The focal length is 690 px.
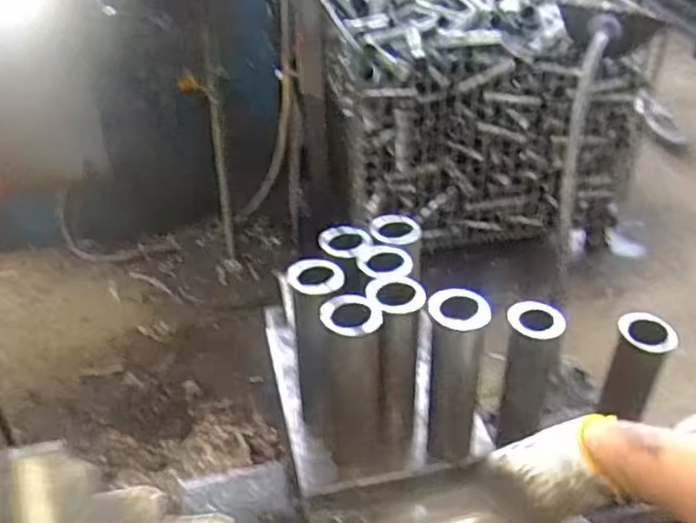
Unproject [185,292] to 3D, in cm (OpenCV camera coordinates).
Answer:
(-54.1, 10.2, 228.5)

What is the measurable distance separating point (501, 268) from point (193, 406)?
1.091 metres

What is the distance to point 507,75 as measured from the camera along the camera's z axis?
6.304 feet

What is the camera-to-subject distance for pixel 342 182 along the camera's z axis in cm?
231.2

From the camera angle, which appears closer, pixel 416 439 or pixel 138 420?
pixel 416 439

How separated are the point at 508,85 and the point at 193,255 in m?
1.159

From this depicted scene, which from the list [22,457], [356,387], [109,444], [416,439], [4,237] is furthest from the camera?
[4,237]

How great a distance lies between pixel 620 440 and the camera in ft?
1.432

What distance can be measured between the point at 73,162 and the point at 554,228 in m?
1.607

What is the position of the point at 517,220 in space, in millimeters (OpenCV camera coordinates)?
(538, -131, 2181)

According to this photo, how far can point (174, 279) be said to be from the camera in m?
2.331

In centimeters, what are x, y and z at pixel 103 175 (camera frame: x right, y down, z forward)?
(-83.2, -29.4, 233.9)

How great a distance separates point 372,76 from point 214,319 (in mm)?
869

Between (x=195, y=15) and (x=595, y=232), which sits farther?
(x=595, y=232)

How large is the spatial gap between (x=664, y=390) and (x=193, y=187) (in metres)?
1.610

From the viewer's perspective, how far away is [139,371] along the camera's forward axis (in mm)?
1936

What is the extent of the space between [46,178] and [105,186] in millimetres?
205

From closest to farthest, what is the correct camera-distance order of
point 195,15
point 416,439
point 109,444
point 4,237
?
point 416,439
point 109,444
point 195,15
point 4,237

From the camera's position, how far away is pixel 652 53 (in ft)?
6.334

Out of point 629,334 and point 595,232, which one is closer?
point 629,334

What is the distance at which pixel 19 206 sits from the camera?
235.6 cm

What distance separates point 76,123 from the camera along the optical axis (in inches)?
90.29

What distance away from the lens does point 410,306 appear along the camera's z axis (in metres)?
0.551
